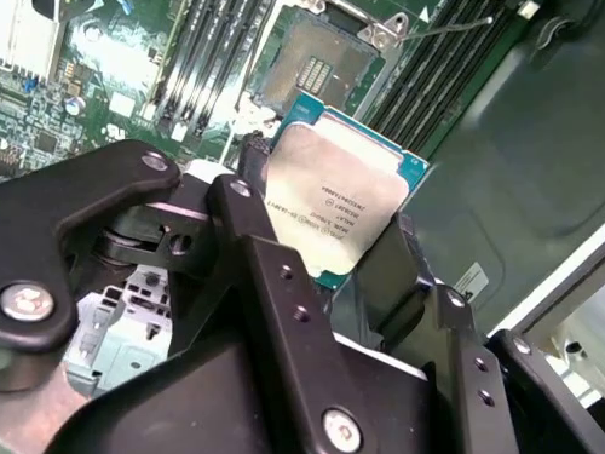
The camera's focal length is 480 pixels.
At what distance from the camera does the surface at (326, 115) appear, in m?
0.142 meters
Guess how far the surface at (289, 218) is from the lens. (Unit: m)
0.144 meters
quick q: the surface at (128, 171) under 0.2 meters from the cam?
yes
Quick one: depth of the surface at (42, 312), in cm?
6.0 centimeters
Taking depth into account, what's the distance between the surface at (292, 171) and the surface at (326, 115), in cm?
2.0 centimeters
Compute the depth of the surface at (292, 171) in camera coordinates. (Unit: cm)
13.9 centimeters
